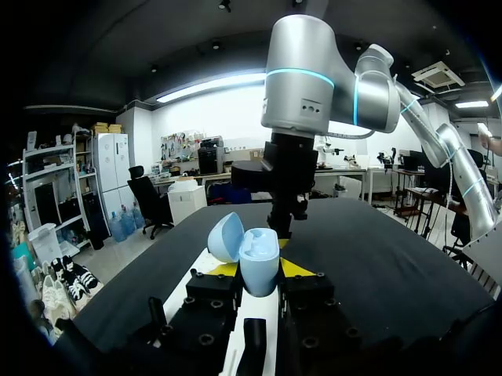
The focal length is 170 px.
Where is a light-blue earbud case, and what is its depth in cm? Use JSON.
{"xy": [259, 256], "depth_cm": 9.8}
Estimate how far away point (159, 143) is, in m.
3.144
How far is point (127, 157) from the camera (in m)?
2.499
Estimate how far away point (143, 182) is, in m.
1.794
